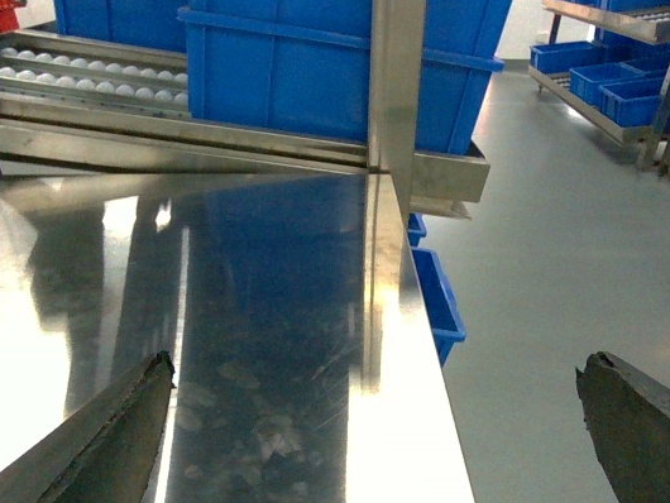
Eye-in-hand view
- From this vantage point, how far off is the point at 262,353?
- Estimated at 41.0 centimeters.
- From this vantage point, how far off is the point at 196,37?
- Estimated at 73.4 centimeters.
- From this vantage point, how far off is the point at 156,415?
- Estimated at 9.5 centimeters.
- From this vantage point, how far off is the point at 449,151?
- Estimated at 81.7 centimeters.
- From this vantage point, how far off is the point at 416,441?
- Estimated at 33.6 centimeters.
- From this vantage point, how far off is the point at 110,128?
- Estimated at 75.4 centimeters.
